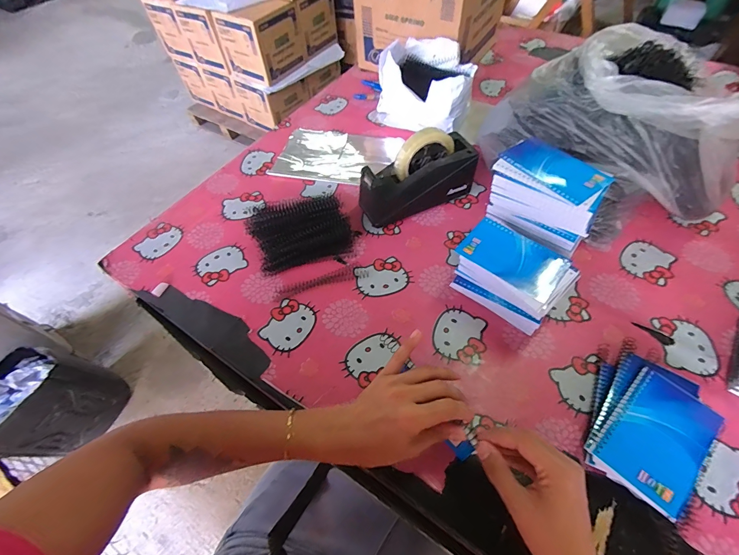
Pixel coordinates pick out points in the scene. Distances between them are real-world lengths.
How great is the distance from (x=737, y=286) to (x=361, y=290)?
1.879 ft

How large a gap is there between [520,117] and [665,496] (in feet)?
1.750

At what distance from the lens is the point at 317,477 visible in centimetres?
61.9

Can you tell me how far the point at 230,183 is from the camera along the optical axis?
735 millimetres

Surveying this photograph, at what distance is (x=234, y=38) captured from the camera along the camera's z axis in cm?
186.9

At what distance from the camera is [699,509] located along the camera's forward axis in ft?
1.250

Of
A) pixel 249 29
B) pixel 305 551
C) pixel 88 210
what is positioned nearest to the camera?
pixel 305 551

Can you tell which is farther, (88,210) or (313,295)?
(88,210)

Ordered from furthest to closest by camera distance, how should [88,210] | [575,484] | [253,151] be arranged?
[88,210]
[253,151]
[575,484]

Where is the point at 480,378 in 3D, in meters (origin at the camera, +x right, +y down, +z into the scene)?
(0.151, 0.137, 0.472)

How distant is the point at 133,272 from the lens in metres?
0.610

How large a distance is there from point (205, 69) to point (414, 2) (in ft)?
6.685

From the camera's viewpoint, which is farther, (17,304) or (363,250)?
(17,304)

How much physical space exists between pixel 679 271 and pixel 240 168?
830mm

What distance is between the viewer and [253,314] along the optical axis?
0.545 m

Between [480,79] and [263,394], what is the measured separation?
914 millimetres

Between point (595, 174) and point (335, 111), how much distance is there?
25.05 inches

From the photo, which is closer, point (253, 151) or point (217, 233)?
point (217, 233)

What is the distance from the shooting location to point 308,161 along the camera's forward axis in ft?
2.468

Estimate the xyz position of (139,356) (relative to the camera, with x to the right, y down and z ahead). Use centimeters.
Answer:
(-100.5, 34.3, 151.5)

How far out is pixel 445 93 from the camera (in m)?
0.704

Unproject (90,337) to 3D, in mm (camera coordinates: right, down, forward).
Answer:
(-1307, 283, 1627)

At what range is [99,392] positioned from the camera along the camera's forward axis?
1221 millimetres
